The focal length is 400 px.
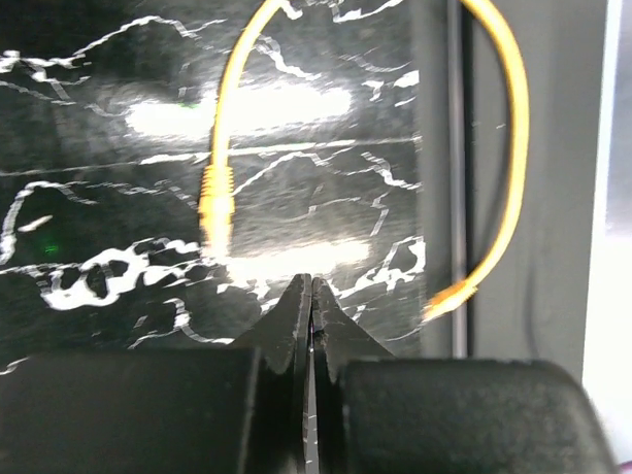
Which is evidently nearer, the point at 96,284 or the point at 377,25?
the point at 96,284

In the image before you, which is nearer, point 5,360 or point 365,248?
point 5,360

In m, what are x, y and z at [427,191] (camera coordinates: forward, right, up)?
(0.251, 0.070, 0.029)

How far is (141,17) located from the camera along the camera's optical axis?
174 mm

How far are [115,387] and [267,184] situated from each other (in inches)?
7.14

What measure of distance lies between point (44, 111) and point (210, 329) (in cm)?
12.4

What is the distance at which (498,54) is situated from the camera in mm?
250

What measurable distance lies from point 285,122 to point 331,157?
32mm

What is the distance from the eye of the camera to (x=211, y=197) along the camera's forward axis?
198 millimetres

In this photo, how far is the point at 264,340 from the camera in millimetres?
88

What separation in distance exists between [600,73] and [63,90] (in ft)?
1.107

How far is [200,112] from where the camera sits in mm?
190

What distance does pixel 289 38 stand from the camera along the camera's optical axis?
200mm

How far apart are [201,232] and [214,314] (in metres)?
0.044

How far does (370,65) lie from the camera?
22.0cm

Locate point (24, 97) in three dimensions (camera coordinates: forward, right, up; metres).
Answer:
(0.163, -0.119, 0.057)

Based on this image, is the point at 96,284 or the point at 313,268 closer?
the point at 96,284

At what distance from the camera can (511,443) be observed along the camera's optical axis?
2.9cm

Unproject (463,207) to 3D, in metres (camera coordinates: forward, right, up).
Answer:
(0.265, 0.098, 0.019)

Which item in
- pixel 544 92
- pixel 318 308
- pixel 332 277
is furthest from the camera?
pixel 544 92

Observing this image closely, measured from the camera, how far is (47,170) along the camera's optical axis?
170 millimetres

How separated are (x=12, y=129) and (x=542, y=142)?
0.304m

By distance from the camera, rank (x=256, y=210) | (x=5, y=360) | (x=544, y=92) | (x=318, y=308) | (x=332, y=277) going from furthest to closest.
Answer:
(x=544, y=92)
(x=332, y=277)
(x=256, y=210)
(x=318, y=308)
(x=5, y=360)
